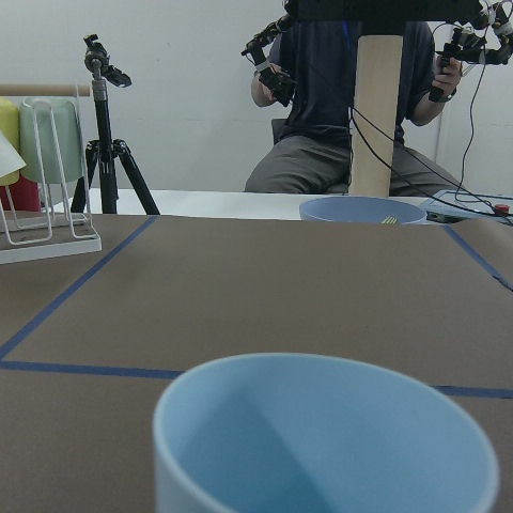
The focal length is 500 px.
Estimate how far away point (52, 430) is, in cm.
26.9
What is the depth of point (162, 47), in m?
2.358
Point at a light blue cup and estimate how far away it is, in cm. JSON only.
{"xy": [267, 432], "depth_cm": 17.4}
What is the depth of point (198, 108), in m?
2.442
